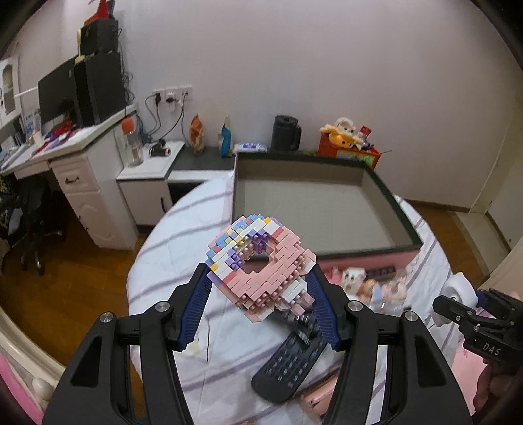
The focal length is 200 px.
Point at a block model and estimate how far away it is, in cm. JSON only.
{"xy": [278, 286], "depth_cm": 9.6}
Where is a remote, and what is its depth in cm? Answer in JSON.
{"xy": [280, 377], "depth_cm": 14.8}
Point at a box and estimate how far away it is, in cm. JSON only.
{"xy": [336, 204], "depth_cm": 35.7}
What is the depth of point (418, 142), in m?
1.108
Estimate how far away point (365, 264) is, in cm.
22.9
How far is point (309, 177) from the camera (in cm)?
40.1
